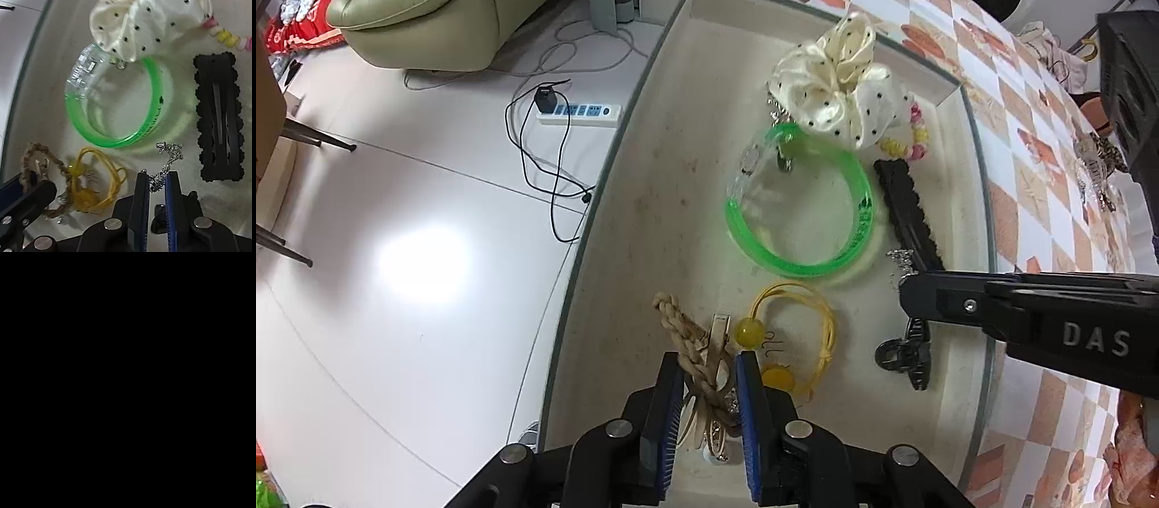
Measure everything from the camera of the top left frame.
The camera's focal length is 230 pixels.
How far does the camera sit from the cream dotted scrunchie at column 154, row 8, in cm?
Approximately 10.8 cm
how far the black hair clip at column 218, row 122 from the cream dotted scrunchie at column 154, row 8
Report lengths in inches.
Approximately 3.0 in
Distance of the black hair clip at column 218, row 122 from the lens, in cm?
Approximately 13.7 cm
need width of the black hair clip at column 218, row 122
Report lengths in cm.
Approximately 2.6 cm
